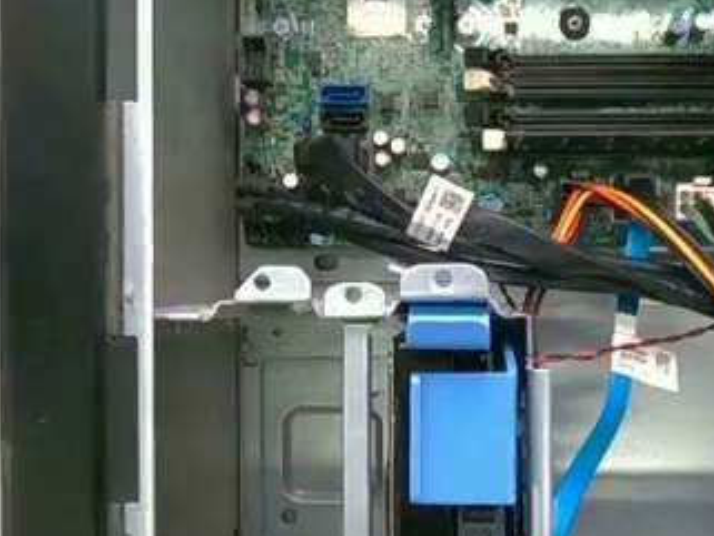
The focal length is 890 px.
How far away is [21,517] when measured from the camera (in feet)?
0.549

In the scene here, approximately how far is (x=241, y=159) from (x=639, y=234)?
0.467ft

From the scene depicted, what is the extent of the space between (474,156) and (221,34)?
9.5 cm

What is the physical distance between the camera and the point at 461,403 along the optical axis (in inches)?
6.81

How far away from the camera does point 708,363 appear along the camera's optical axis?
31.9 centimetres

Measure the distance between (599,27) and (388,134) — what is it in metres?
0.085

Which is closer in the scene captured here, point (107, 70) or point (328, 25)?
point (107, 70)

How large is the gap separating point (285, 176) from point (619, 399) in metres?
0.138

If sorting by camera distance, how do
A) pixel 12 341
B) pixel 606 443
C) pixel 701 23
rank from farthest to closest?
pixel 701 23 → pixel 606 443 → pixel 12 341

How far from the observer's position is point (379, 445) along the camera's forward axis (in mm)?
182

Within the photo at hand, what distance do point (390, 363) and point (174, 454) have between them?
9.7 cm

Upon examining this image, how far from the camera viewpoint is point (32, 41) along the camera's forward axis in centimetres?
16.9

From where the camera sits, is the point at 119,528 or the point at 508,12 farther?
the point at 508,12

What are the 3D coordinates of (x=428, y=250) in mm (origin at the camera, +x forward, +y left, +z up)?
(256, -21, 5)

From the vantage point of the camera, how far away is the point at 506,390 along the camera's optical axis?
0.173 metres

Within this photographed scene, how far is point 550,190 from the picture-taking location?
0.308 meters

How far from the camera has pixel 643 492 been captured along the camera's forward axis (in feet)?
1.051

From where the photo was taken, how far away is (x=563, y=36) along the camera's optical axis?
31.1 centimetres

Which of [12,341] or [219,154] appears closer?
[12,341]

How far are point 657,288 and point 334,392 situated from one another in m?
0.132

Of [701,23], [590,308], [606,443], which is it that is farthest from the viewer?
[701,23]

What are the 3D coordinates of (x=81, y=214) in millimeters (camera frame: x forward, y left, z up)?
(167, 50, 10)

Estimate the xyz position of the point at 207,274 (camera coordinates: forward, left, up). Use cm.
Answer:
(28.2, 4.6, -0.2)
